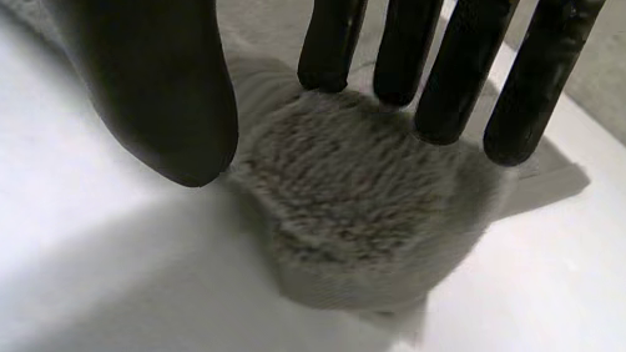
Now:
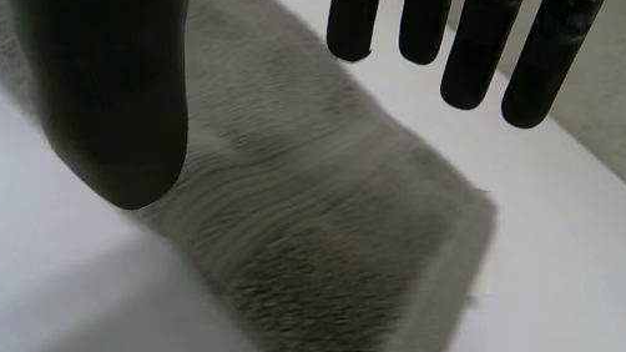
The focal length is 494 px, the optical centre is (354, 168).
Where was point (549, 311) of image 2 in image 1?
[616, 336]
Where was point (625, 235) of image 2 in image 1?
out of view
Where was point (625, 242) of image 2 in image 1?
out of view
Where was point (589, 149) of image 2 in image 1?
out of view
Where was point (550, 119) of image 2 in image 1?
[604, 131]
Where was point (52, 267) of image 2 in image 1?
[122, 292]
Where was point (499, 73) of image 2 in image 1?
hidden
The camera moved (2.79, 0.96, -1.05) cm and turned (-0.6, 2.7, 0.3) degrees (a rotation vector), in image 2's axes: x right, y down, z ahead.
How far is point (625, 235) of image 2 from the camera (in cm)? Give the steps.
In image 1: out of view, so can't triangulate
Depth by eye ≈ 53.1 cm
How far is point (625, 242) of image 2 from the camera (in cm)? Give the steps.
In image 1: out of view, so can't triangulate
Depth by eye ≈ 52.2 cm
